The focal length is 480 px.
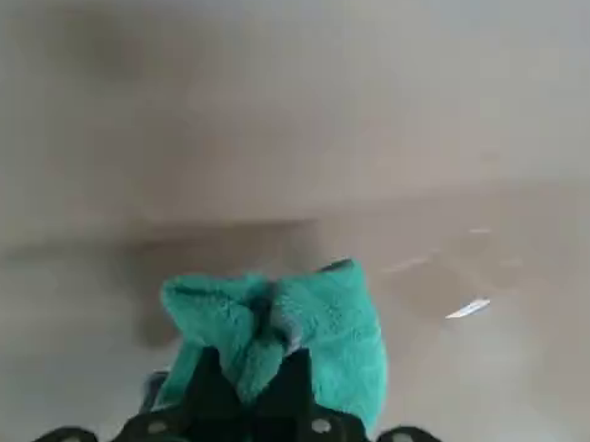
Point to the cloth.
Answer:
[338,333]

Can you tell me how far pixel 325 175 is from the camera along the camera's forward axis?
8.90 inches

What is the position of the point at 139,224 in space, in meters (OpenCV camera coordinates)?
(-0.070, 0.001, 0.213)

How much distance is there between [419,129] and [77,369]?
0.21 metres

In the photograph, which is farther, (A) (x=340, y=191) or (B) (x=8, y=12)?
(A) (x=340, y=191)

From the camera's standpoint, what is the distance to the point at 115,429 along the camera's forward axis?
10.47 inches

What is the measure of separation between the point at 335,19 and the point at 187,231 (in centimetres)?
11.3

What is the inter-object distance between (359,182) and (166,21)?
4.38 inches

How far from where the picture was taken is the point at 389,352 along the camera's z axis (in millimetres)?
293

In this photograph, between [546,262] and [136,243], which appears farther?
[546,262]

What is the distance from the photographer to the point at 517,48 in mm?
221

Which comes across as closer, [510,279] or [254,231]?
[254,231]

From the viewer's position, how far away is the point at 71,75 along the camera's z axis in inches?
7.02

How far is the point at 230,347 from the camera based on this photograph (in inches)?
5.28

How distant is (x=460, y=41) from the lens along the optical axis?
21.2 centimetres

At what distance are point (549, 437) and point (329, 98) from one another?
1.152ft

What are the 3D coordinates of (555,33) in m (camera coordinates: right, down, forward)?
(0.121, -0.087, 0.223)

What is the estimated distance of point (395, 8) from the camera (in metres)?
0.20
